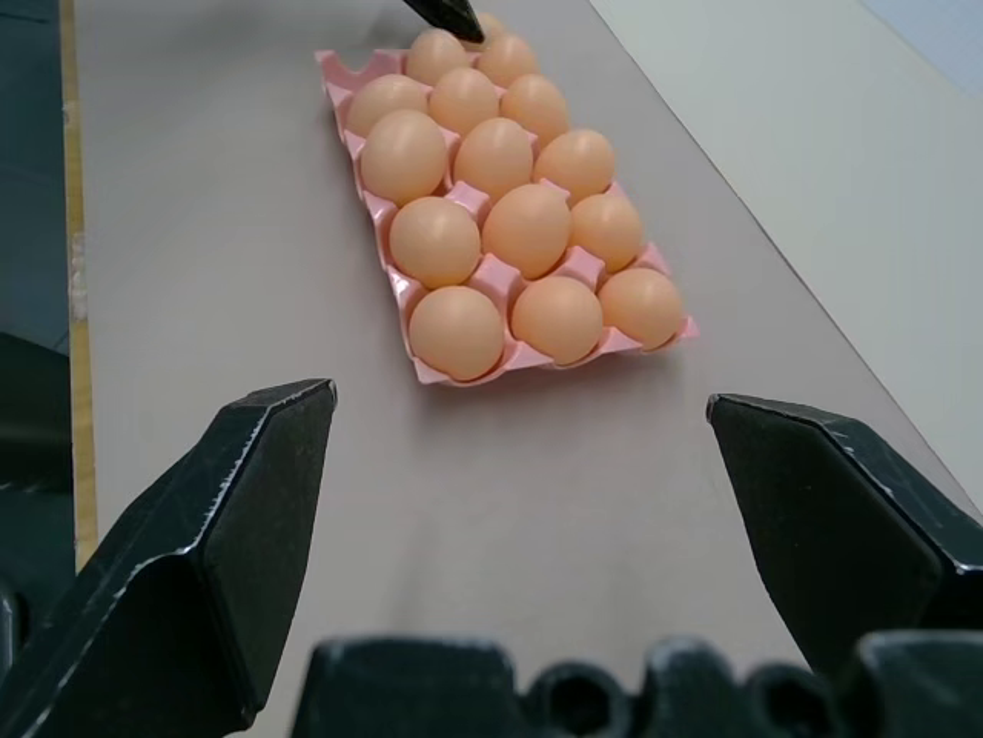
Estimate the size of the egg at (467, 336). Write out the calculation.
Physical size ≈ 3.9 cm
Edge pixels: (414, 308), (501, 354)
Size in pixels = √((501 − 414)² + (354 − 308)²) = 98 px
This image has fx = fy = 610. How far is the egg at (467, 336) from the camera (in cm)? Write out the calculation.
Depth = focal length × physical size / size in pixels = 610 × 3.9 / 98 = 24.3 cm
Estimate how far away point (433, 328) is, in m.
0.234
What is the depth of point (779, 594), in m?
0.083
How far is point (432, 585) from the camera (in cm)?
21.1
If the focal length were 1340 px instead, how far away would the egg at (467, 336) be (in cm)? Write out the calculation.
Depth = focal length × physical size / size in pixels = 1340 × 3.9 / 98 = 53.3 cm
